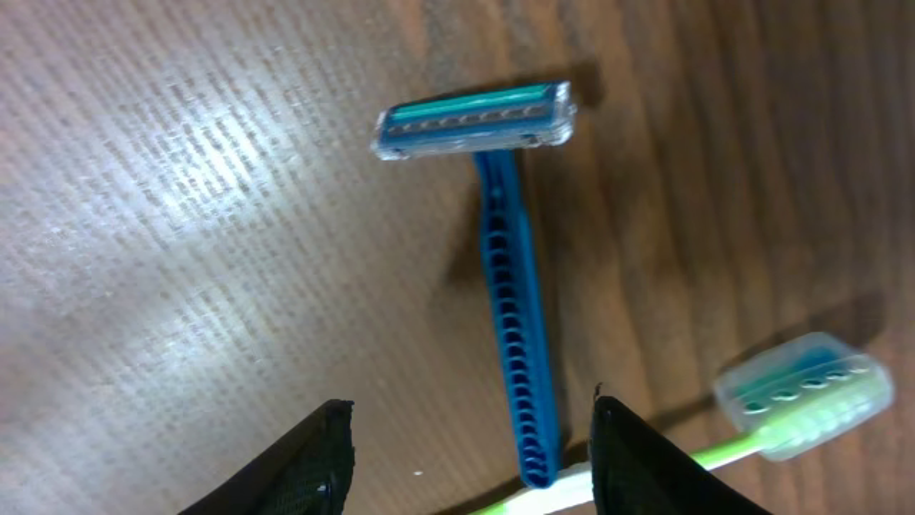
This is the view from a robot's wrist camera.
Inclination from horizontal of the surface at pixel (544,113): 45 degrees
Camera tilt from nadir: 22 degrees
